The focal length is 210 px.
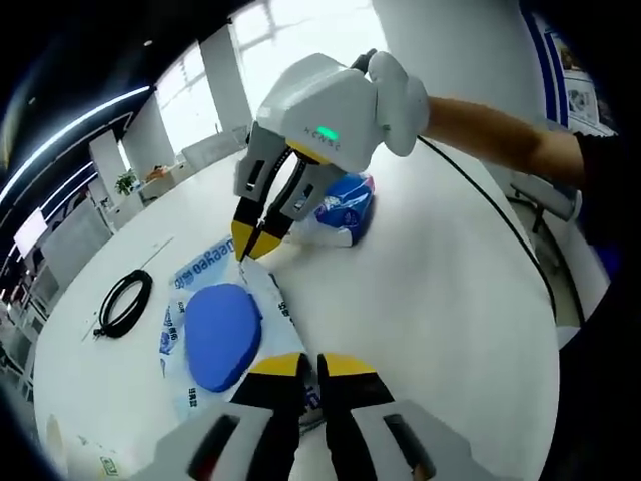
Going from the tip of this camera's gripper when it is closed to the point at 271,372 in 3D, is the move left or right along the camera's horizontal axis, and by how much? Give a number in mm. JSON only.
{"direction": "left", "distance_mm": 18}

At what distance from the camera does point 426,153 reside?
1.427 feet

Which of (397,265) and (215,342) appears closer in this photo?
(215,342)

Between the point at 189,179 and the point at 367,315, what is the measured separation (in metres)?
0.98

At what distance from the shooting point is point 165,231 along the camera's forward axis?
1.264 feet

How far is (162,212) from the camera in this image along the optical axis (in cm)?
51.9

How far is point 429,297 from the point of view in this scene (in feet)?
0.50

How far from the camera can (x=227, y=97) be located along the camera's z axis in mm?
2094

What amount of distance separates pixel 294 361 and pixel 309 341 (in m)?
0.05

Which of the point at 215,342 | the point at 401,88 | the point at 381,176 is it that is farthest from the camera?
the point at 381,176

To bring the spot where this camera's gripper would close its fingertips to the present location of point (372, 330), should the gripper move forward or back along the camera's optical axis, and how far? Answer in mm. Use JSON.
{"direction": "forward", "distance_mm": 19}

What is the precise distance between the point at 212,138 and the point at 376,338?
1.55 m

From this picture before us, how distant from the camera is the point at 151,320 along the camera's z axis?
190mm

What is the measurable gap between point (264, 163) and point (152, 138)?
18.123ft

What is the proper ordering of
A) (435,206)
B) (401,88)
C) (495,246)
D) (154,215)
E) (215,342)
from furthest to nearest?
(154,215) → (435,206) → (495,246) → (215,342) → (401,88)

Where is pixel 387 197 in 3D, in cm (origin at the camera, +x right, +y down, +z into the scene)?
(10.3, -8.2, 28.7)

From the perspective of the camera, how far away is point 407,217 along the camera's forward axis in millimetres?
240

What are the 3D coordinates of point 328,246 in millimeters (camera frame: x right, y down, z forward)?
(13, -10, 228)

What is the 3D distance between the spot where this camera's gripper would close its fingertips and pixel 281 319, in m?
0.04

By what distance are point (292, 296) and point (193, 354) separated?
0.331 ft

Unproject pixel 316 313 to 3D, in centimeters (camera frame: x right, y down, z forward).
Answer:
(0.1, 4.7, 16.6)

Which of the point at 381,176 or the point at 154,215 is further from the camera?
the point at 154,215

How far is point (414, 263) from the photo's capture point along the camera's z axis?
0.18 meters

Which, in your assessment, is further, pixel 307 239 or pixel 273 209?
pixel 307 239

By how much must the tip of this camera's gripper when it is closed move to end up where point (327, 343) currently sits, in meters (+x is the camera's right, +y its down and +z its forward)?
(0.011, 0.013, 0.019)

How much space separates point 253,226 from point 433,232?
18.8cm

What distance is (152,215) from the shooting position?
54.1cm
